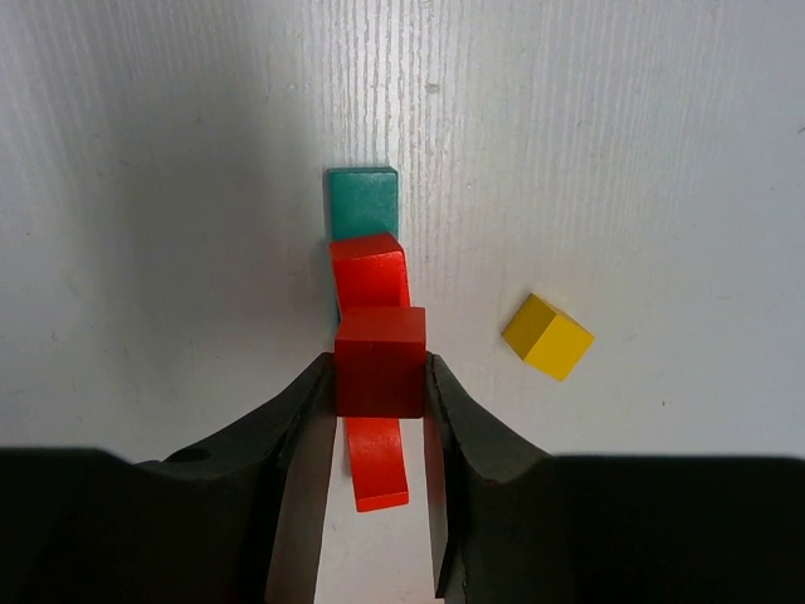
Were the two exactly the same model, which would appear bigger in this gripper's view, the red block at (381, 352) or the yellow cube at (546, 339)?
The red block
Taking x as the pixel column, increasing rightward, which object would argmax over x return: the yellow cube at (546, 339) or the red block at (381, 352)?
The yellow cube
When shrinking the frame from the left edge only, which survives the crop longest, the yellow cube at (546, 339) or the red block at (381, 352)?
The yellow cube
